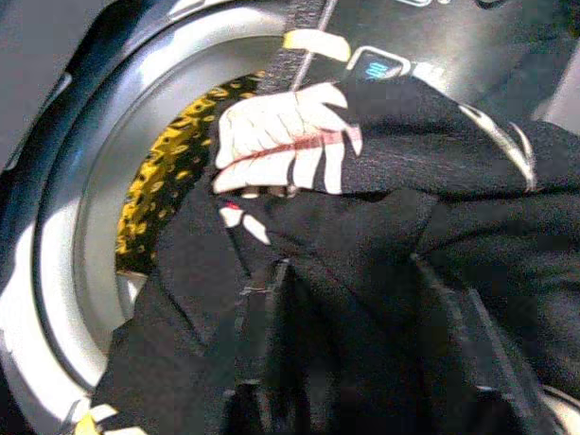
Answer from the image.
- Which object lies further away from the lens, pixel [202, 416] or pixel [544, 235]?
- Pixel [544, 235]
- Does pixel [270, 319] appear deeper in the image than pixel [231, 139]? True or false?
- False
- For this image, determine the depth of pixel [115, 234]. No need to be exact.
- 39 cm
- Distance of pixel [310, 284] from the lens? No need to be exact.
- 10 cm
